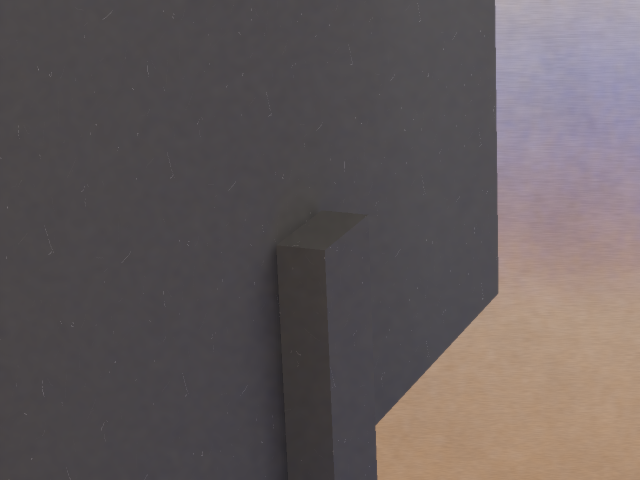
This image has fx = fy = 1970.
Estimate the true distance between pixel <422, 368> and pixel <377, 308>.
0.09 meters
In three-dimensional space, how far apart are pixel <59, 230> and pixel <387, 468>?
1.00 meters
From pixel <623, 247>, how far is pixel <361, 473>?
0.66 meters
